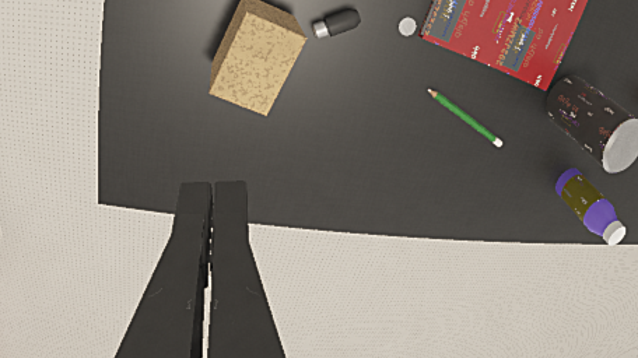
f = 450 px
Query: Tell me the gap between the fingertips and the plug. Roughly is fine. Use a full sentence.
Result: From the fingertips, the distance to the plug comes to 296 mm.
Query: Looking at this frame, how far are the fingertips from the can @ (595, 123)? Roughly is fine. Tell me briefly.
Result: Distance from the fingertips to the can @ (595, 123): 440 mm.
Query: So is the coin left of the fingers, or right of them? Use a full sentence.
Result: To reach the coin, the hand has to go right.
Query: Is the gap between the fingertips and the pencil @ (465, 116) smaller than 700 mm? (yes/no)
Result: Yes.
